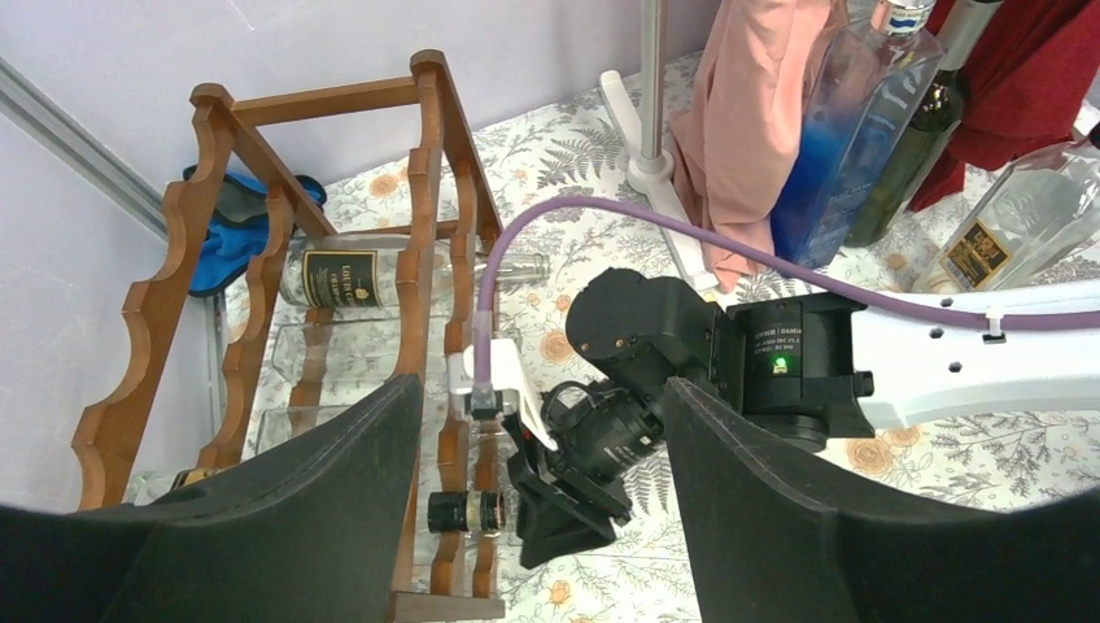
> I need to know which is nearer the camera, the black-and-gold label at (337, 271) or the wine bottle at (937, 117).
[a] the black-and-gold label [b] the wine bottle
b
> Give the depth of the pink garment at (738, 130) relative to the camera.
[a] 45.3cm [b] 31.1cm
a
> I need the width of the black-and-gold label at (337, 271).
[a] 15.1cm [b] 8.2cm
b
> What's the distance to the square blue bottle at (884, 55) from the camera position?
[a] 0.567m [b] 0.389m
b
